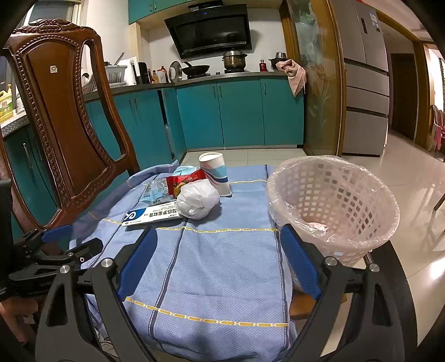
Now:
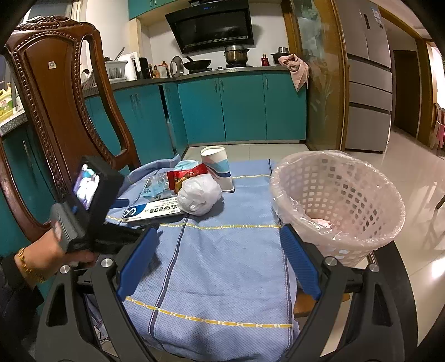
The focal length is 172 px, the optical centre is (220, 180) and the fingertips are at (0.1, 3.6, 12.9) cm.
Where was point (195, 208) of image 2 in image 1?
[194, 212]
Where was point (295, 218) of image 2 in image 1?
[290, 221]
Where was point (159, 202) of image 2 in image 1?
[158, 206]
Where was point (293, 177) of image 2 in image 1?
[289, 182]
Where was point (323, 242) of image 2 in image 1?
[318, 244]
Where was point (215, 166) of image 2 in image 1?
[213, 172]
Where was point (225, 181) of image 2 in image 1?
[222, 186]
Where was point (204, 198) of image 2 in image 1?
[202, 203]
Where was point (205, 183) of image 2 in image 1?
[203, 188]
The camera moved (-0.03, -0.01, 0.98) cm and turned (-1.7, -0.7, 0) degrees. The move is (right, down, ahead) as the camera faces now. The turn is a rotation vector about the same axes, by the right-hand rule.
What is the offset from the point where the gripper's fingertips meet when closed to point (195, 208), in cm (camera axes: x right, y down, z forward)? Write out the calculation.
Match in image 1: (194, 212)
Lens distortion: small
Without the rotation = (194, 212) rotated by (1.7, 0.7, 0) degrees = (196, 207)
Disparity in x = 196 − 195 = 1 px, too small to triangulate
Depth by eye ≈ 28.6 cm
Right of the camera = (x − centre x) × depth ÷ focal length = (195 − 220) × 28.6 ÷ 172 = -4.2 cm
Down from the camera = (y − centre y) × depth ÷ focal length = (208 − 180) × 28.6 ÷ 172 = 4.7 cm
Offset = (right, down, depth) − fingertips = (-4.2, 4.7, 28.6) − (0.1, 3.6, 12.9) = (-4.3, 1.1, 15.7) cm
Is that point where the fingertips would close? no
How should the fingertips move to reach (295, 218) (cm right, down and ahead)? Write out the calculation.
Match in image 1: (290, 221)
Lens distortion: small
Without the rotation = (290, 221) rotated by (1.7, 0.7, 0) degrees = (292, 216)
Disparity in x = 292 − 295 = -3 px, too small to triangulate
Depth by eye ≈ 20.6 cm
Right of the camera ≈ 9.9 cm
Down from the camera ≈ 4.9 cm
Offset = (right, down, depth) − fingertips = (9.9, 4.9, 20.6) − (0.1, 3.6, 12.9) = (9.8, 1.3, 7.7) cm
Is that point where the fingertips would close? no
